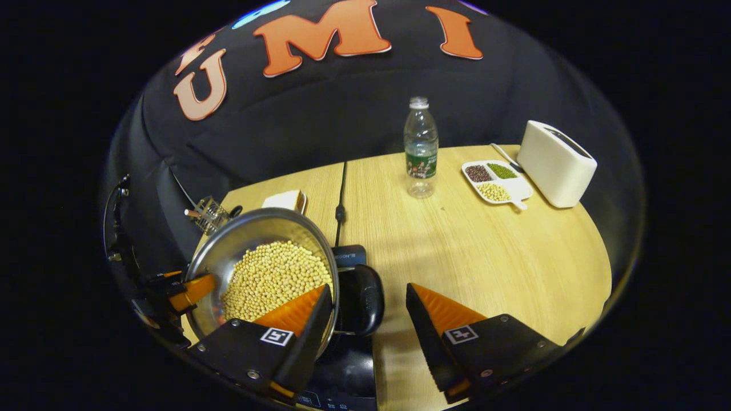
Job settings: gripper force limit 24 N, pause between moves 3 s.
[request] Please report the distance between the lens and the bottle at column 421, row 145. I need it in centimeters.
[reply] 25.2 centimetres
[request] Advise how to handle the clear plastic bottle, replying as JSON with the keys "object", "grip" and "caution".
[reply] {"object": "clear plastic bottle", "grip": "close gently around the middle of the body", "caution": "avoid squeezing hard, as the thin plastic can deform"}
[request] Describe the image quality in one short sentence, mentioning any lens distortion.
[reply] The image is fairly clear, with strong fisheye distortion and black corners.
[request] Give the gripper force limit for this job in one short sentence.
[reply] The gripper force limit is 24 N.
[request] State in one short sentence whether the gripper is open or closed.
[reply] The gripper is open.
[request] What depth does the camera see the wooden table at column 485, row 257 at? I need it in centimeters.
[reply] 22.5 centimetres
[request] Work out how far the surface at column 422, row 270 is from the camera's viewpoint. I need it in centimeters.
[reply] 23.9 centimetres
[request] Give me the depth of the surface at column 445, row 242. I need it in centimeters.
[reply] 26.2 centimetres
